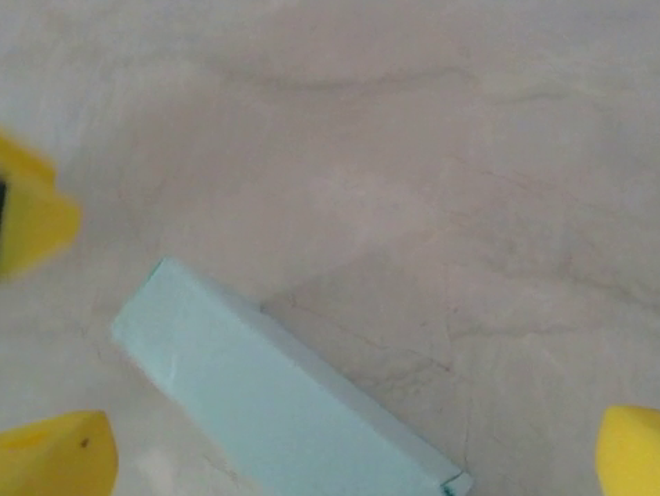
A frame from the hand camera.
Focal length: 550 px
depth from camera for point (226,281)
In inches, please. roughly 13.6 inches
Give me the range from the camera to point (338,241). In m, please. roughly 0.331 meters
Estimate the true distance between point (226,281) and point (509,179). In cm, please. roughly 18.3 centimeters
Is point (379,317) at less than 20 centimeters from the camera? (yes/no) no
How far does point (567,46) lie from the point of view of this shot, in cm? roughly 32.9 centimeters
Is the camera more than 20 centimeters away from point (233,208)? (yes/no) yes
